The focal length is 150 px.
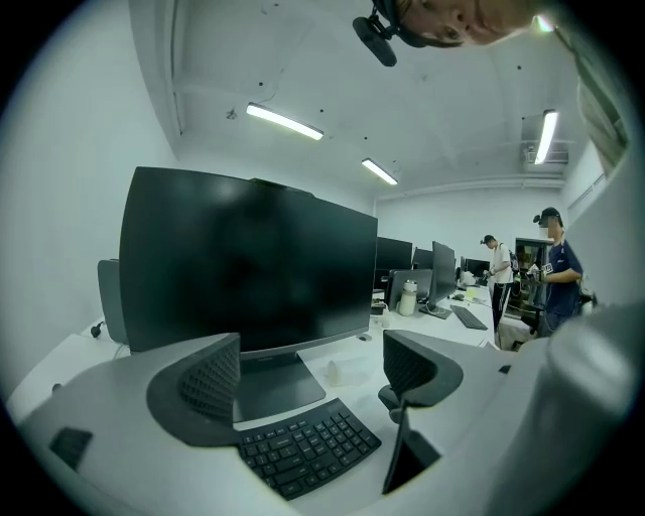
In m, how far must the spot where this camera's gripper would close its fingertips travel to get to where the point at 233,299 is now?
0.19

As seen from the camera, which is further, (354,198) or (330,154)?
(354,198)

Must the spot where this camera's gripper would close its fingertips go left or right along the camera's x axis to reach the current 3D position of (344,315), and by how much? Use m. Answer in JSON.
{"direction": "right", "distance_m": 0.049}

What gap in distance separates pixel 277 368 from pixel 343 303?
0.24 m

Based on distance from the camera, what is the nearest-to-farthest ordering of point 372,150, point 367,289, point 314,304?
point 314,304
point 367,289
point 372,150

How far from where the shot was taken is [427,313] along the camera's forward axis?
0.84m

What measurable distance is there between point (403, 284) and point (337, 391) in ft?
2.58

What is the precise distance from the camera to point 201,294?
20.0cm

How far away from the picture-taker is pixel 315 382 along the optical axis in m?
0.31

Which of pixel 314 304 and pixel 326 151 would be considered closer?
pixel 314 304

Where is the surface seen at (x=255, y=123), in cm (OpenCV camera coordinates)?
(-125.4, -262.2, 221.3)

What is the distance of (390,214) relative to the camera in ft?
14.63

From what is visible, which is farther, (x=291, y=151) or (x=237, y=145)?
(x=291, y=151)

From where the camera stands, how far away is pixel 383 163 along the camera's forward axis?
3.43 m

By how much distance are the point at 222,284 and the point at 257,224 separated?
115mm

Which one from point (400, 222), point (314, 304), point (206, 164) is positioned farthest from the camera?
point (400, 222)

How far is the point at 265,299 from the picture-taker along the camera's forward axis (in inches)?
10.11

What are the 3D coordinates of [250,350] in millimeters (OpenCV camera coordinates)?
(-130, 168, 243)

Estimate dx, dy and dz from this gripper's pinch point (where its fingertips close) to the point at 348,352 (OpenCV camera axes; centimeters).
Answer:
(8.5, 26.1, 35.6)

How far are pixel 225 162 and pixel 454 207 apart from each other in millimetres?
5388

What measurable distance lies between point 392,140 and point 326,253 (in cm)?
366.9

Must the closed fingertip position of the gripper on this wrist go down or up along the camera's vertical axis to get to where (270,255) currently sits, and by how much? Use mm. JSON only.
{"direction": "up", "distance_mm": 61}

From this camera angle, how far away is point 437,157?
268.2 cm

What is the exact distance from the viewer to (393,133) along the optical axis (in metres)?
2.35

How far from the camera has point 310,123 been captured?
2.33 metres

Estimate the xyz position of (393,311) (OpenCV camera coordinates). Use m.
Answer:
(0.449, 0.324, 0.864)

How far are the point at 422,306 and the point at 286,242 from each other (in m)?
1.07
